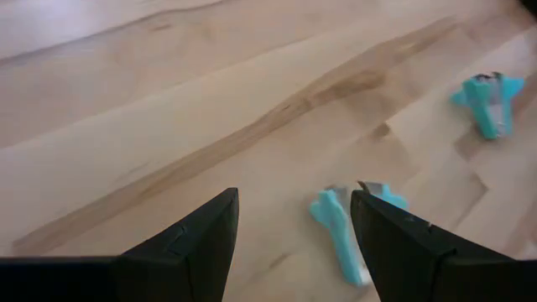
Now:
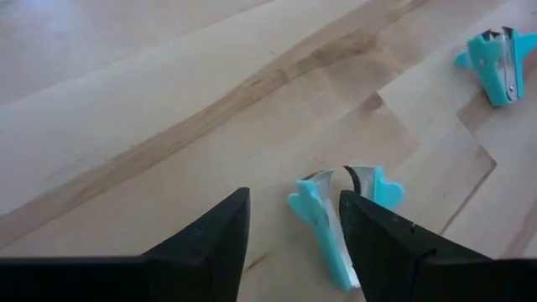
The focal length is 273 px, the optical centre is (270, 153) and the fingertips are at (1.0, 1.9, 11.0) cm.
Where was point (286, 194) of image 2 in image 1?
[309, 203]
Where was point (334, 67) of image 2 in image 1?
[350, 99]
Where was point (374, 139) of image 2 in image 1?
[382, 161]
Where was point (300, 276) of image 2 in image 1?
[316, 274]
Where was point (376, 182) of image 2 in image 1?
[384, 196]
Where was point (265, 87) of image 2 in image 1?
[293, 112]
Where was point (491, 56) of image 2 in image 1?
[483, 96]
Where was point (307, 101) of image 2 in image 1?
[327, 126]
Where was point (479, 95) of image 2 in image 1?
[473, 128]
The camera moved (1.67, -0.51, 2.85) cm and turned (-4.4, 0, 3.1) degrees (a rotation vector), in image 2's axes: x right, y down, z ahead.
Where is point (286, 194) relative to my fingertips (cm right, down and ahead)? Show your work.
Match in image 1: (309, 203)
Lens distortion: small
Without the rotation = (309, 203) rotated by (4.4, 0, -3.1) degrees = (311, 179)
Disparity in x = 311 - 286 = 25 px
Pixels from centre = 311 - 270 = 41 px
Depth = (focal length * move right - pixels from centre * move ahead) / disparity = (273 * 1.67 - 41 * 2.85) / 25 = (455.91 - 116.85) / 25 = 339.06 / 25 = 13.6 cm
Right of the camera = (x - centre x) * depth / focal length = (286 - 270) * 13.6 / 273 = 0.8 cm
Down from the camera = (y - centre y) * depth / focal length = (194 - 153) * 13.6 / 273 = 2.0 cm
From the fingertips = (right, down, depth) - fingertips = (0.8, 2.0, 13.6) - (1.0, 1.9, 11.0) = (-0.2, 0.1, 2.6) cm
Between the fingers? no
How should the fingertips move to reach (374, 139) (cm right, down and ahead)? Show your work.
Match in image 1: (382, 161)
Lens distortion: small
Without the rotation = (382, 161) rotated by (4.4, 0, -3.1) degrees = (382, 134)
Disparity in x = 382 - 374 = 8 px, too small to triangulate
Estimated depth: about 16.8 cm
Right of the camera = (x - centre x) * depth / focal length = (374 - 270) * 16.8 / 273 = 6.4 cm
Down from the camera = (y - centre y) * depth / focal length = (139 - 153) * 16.8 / 273 = -0.9 cm
From the fingertips = (right, down, depth) - fingertips = (6.4, -0.9, 16.8) - (1.0, 1.9, 11.0) = (5.4, -2.8, 5.8) cm
Between the fingers? no
